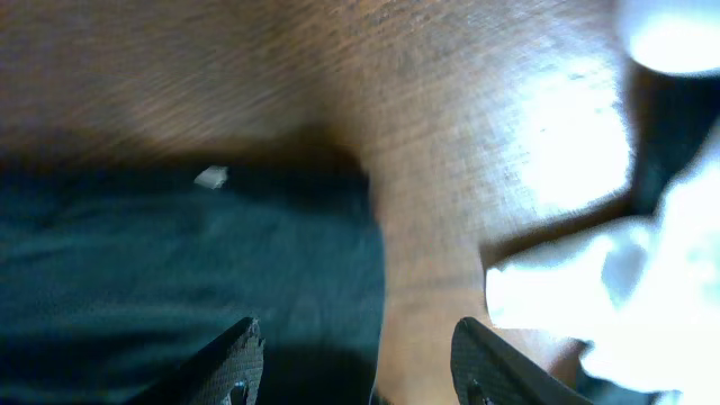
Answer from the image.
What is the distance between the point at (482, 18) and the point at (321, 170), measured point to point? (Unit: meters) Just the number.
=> 0.055
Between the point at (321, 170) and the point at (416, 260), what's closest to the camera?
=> point at (321, 170)
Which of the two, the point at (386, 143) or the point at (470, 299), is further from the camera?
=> point at (470, 299)
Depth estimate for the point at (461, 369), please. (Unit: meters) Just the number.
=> 0.088
